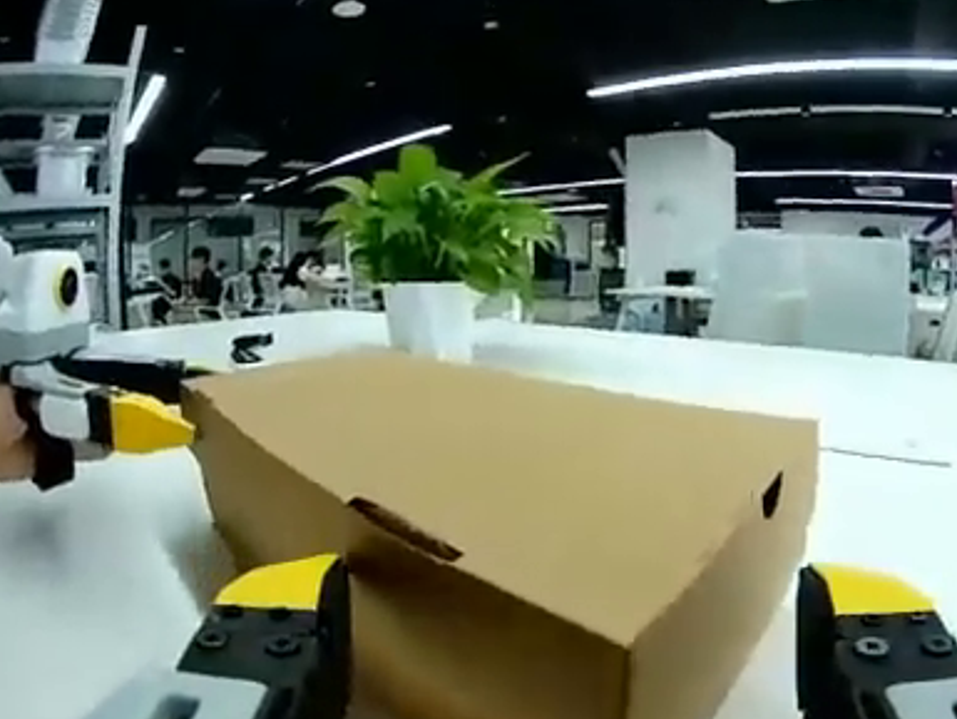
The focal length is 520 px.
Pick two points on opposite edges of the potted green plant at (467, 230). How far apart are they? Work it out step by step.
Physical size ≈ 26.0 cm
Edge pixels: (375, 283), (522, 200)
Apparent size = √((522 − 375)² + (283 − 200)²) = 169 px
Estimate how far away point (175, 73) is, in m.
2.989
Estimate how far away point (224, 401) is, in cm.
20.2
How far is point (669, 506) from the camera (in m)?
0.123
